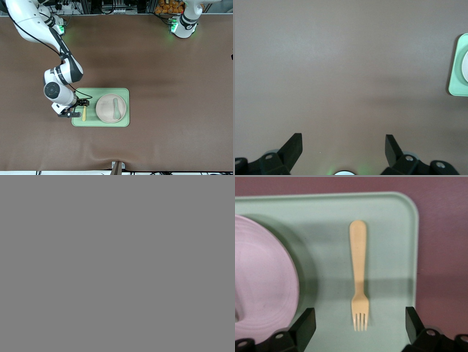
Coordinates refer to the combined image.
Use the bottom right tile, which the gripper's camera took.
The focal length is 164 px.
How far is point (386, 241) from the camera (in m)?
0.225
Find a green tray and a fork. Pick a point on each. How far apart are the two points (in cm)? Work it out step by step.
Green tray: pixel (396, 233), depth ≈ 22.1 cm
Fork: pixel (358, 276), depth ≈ 23.3 cm
Offset in the image plane ≈ 7.9 cm
Depth offset = 23.3 - 22.1 = 1.2 cm
Straight-line distance = sqrt(offset in the image plane^2 + depth offset^2) = sqrt(7.9^2 + 1.2^2) = 8.0 cm
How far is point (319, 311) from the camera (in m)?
0.255
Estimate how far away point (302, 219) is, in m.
0.229
